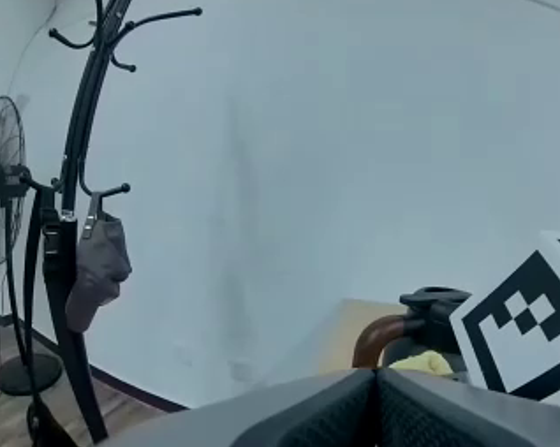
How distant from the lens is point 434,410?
0.061 m

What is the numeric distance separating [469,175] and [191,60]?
1.286 m

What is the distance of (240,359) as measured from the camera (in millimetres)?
1108

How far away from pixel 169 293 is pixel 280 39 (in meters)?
1.170

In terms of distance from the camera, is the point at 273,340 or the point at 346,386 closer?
the point at 346,386

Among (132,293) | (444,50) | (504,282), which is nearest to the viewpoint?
(504,282)

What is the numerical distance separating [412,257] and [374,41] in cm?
86.8

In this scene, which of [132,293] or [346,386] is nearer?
[346,386]

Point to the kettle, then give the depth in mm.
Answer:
(428,308), 234 mm

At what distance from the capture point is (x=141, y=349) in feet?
4.304

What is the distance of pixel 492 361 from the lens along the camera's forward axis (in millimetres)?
78

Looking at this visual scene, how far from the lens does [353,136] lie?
93.2 cm

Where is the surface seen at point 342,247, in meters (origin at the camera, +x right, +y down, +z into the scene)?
(0.221, 0.086, 0.947)

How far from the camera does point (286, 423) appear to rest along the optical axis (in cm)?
6.7

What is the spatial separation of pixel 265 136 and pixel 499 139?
2.952 feet

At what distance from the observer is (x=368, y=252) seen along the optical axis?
91.4cm

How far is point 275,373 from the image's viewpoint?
1.054 metres

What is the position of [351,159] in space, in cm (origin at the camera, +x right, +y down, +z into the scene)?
(24.8, -23.7, 93.4)
